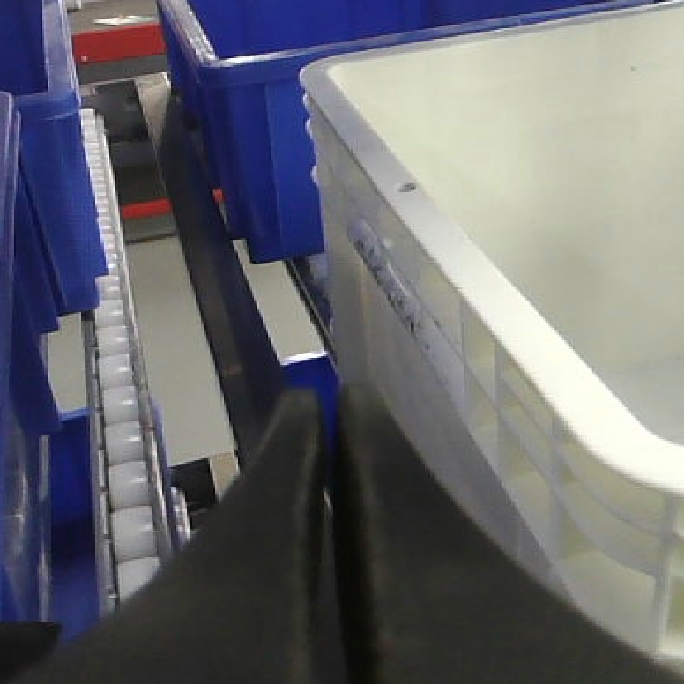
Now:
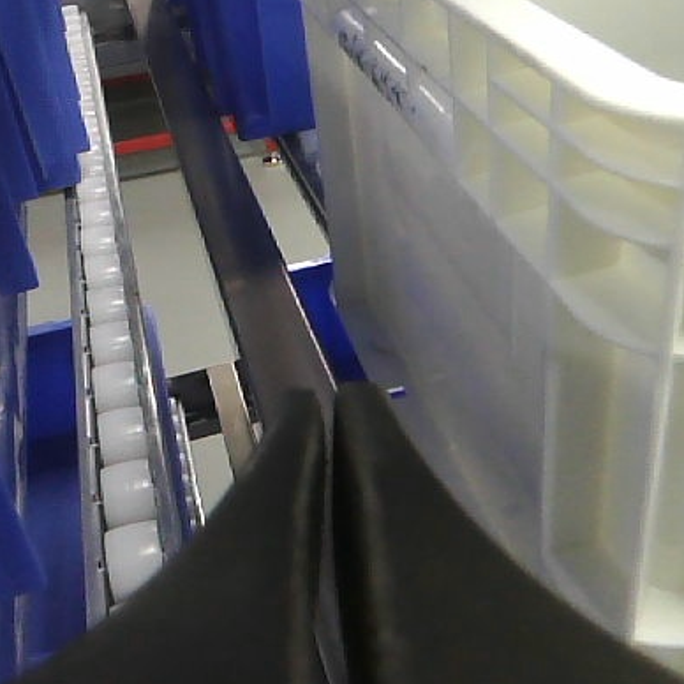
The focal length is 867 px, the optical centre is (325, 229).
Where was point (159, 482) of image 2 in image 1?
hidden
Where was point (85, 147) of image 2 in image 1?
[103, 269]
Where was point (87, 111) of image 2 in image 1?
[104, 226]
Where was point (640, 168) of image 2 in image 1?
[629, 510]
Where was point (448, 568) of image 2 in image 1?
on the gripper
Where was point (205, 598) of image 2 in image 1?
on the gripper
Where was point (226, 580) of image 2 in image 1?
on the gripper
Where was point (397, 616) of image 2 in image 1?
on the gripper
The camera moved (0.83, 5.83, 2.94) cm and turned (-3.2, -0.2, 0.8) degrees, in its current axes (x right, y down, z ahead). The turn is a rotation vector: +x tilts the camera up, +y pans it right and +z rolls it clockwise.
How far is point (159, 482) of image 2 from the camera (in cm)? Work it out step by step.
Match in image 1: hidden, so can't triangulate
Depth by eye ≈ 38.4 cm
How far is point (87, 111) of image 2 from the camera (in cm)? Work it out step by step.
Match in image 1: (104, 226)
Lens distortion: small
With the camera's turn undone = (104, 226) rotated by (3.2, 0.2, -0.8) degrees = (106, 181)
Shift in y = 181 - 111 = 70 px
Pixels from centre = 181 - 229 = -48 px
Depth = (focal length × move down - pixels from centre × move ahead) / shift = (867 × 5.83 - (-48) × 2.94) / 70 = (5054.61 - (-141.12)) / 70 = 5195.73 / 70 = 74.2 cm
